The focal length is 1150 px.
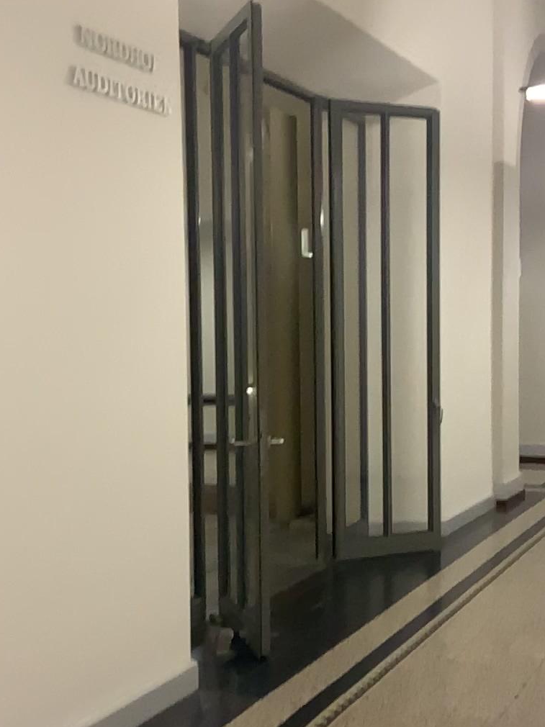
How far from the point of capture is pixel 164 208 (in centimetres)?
485

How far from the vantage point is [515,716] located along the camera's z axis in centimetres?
459

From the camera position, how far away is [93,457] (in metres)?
4.42

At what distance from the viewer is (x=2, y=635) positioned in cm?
391

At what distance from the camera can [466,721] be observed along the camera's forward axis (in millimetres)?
4548

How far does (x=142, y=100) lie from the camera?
4.72m

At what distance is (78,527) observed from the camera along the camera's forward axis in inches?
170

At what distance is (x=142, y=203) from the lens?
470 centimetres
